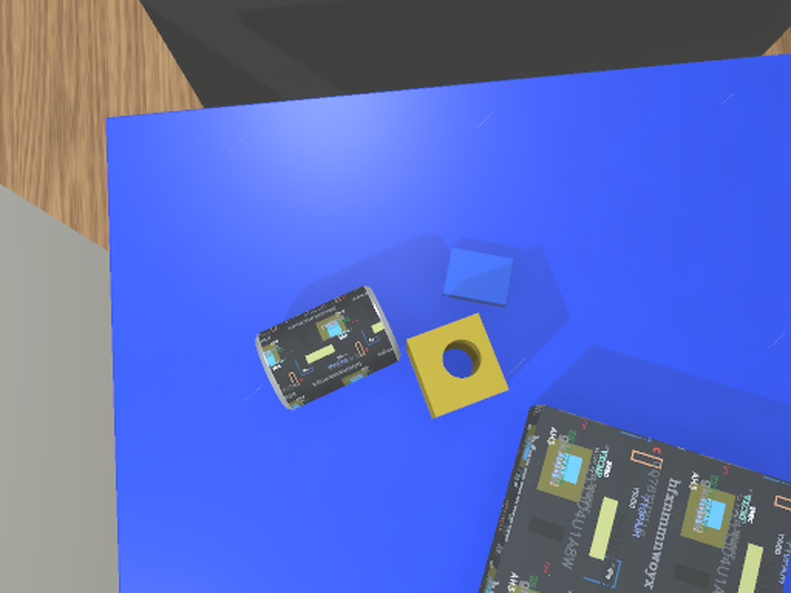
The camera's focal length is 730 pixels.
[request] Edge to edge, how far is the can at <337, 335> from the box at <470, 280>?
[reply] 6.0 cm
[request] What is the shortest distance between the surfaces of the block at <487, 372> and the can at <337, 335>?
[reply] 0.7 cm
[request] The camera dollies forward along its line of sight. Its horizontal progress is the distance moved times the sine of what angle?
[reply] 11°
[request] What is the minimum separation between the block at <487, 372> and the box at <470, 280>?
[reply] 2.2 cm
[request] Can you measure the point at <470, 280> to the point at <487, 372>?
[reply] 10.9 cm
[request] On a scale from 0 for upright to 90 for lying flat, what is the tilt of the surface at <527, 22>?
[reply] 0°
